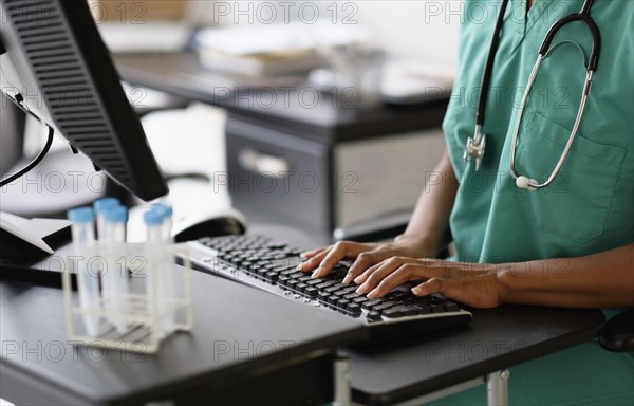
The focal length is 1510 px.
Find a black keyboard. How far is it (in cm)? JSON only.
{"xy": [323, 291], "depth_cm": 179.7}
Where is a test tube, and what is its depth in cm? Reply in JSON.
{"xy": [81, 266], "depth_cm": 160.7}
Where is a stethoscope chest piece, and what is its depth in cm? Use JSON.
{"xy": [476, 148], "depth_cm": 200.9}
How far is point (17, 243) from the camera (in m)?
1.869
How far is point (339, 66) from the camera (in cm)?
288.4
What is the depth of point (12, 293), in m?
1.773
